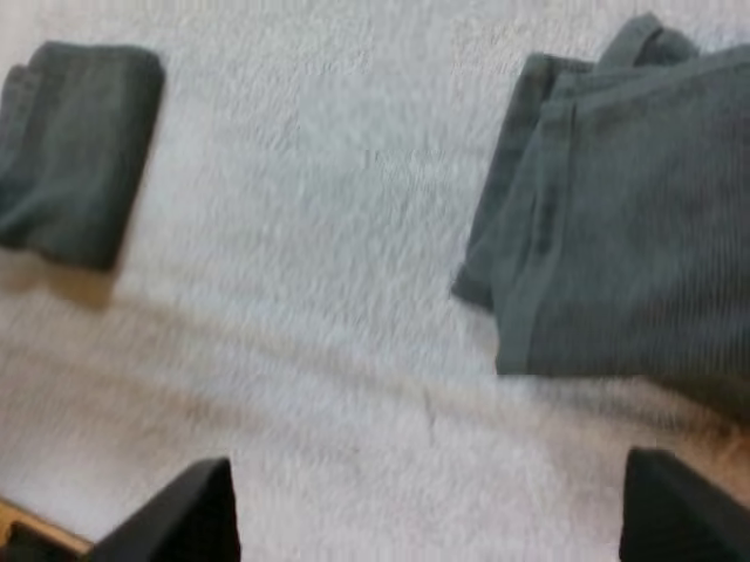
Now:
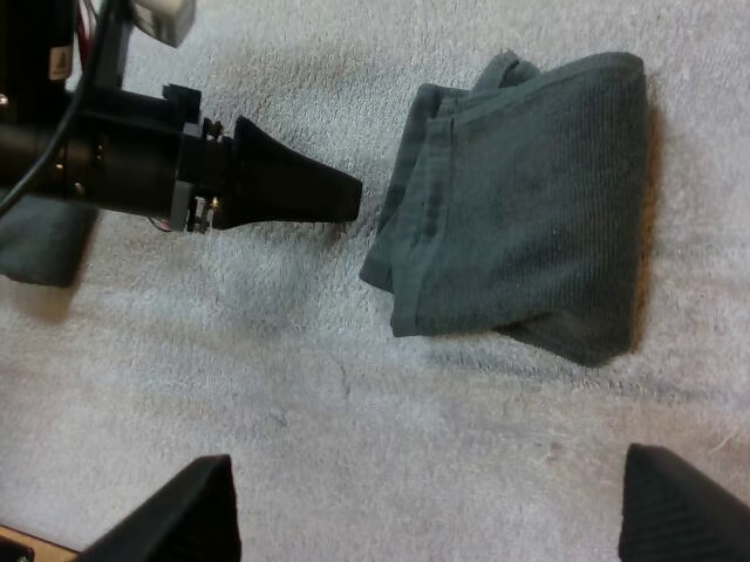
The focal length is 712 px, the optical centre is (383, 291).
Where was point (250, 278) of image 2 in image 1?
[314, 278]
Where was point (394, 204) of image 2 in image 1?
[493, 206]
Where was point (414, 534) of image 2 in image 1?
out of view
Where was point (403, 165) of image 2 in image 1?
[505, 155]
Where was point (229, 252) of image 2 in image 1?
[289, 246]
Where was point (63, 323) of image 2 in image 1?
[105, 313]
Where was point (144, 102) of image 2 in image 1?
moved
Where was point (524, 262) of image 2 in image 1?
[675, 303]
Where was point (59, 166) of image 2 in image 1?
moved
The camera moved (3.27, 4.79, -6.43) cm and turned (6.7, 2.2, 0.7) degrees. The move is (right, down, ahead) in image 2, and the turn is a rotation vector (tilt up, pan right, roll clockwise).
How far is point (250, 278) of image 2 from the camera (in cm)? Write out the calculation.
In image 1: (314, 278)
Lens distortion: small
Corrected for the turn = (314, 278) rotated by (-6.7, -2.2, -0.7) degrees = (286, 363)
Shift in y = 363 − 278 = 85 px
Pixels from centre = 363 − 291 = 72 px
Depth = (focal length × move down − pixels from centre × move ahead) ÷ shift = (712 × 4.79 − 72 × (-6.43)) ÷ 85 = (3410.48 − (-462.96)) ÷ 85 = 3873.44 ÷ 85 = 45.6 cm
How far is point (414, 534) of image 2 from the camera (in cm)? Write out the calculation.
In image 1: out of view, so can't triangulate
Estimated depth ≈ 37.2 cm
